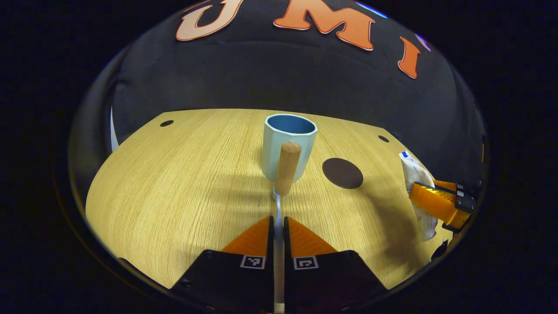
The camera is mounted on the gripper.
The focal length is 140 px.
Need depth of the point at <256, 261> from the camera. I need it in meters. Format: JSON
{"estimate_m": 0.063}
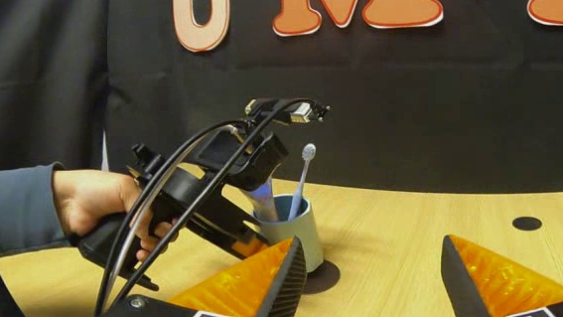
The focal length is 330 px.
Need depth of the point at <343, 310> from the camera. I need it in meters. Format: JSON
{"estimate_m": 0.327}
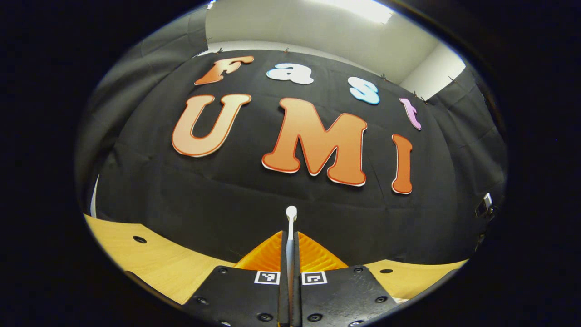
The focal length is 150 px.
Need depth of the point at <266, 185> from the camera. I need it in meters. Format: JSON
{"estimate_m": 0.457}
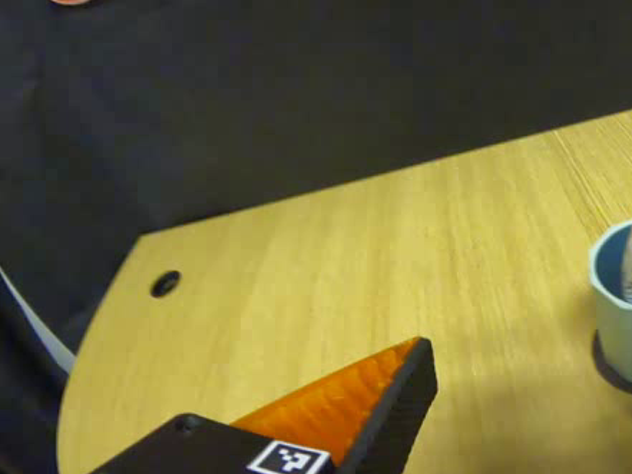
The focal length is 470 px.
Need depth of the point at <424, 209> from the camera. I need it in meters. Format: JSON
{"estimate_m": 0.443}
